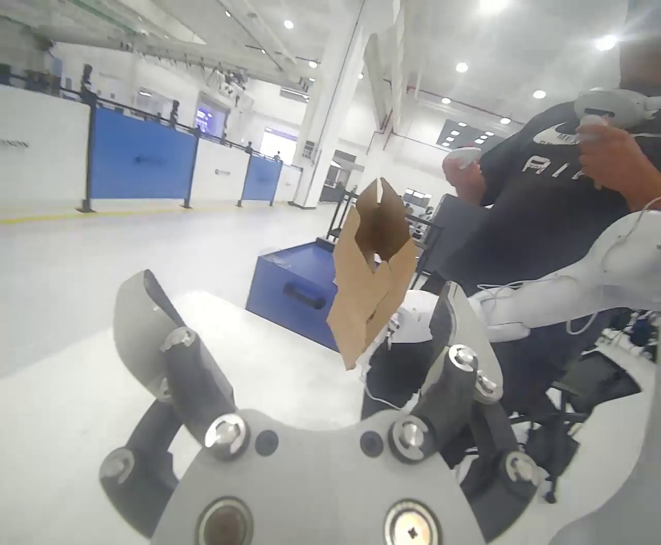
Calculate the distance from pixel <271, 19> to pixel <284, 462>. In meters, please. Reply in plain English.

The distance is about 7.43 metres.

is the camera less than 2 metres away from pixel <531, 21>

nope

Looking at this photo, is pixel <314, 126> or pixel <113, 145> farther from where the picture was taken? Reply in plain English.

I'd go with pixel <314, 126>.

